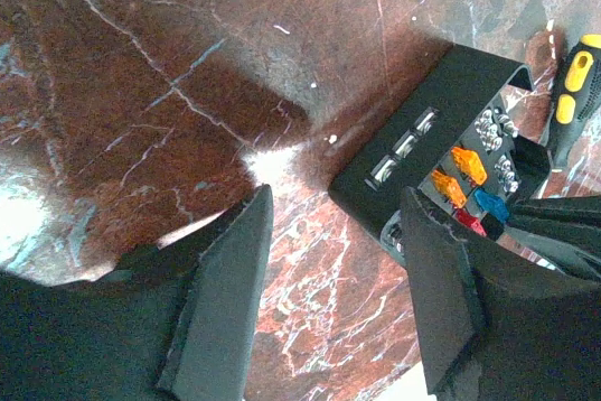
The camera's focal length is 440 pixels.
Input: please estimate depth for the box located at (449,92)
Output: Along the camera's viewing axis, the box located at (449,92) is 17.1 cm out.
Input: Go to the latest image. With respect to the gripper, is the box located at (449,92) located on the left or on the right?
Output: For alignment with the box located at (449,92), the direction of travel is right.
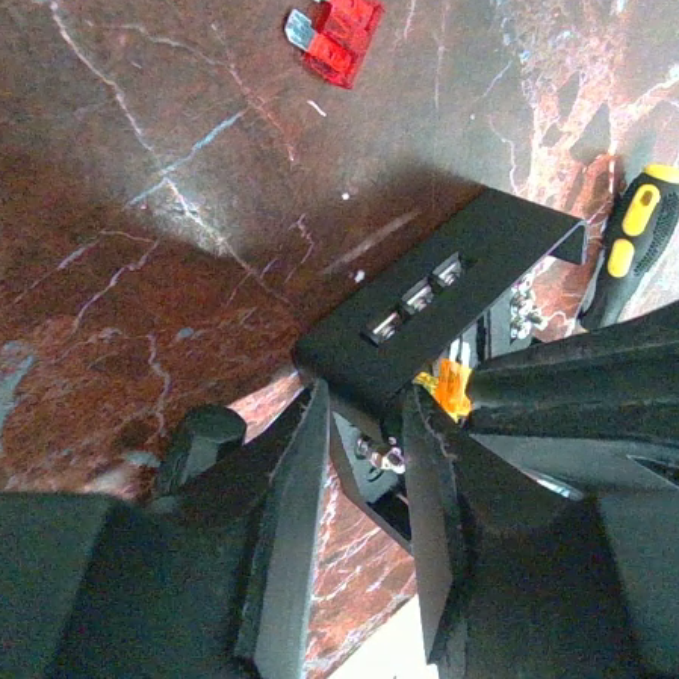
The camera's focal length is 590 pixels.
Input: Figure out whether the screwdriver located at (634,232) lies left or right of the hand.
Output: The side of the gripper that the screwdriver located at (634,232) is on is the right.
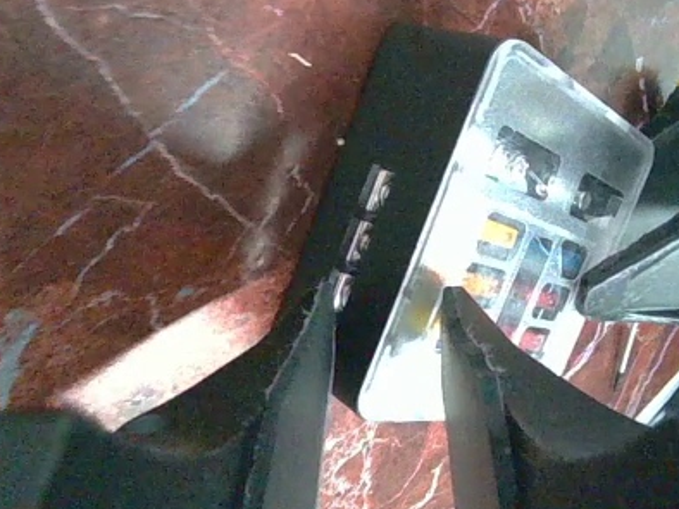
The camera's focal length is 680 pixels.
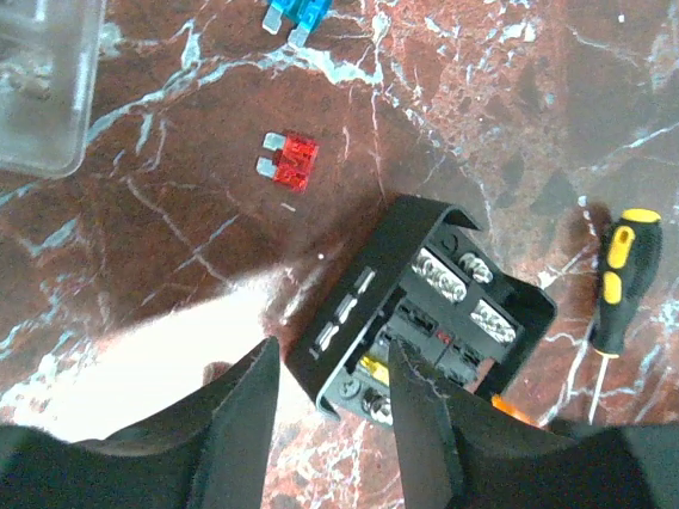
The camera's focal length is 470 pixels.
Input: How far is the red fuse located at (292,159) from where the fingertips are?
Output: The distance from the fingertips to the red fuse located at (292,159) is 6.4 cm.
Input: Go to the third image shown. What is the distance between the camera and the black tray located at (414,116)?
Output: The camera depth at the black tray located at (414,116) is 14.6 cm.
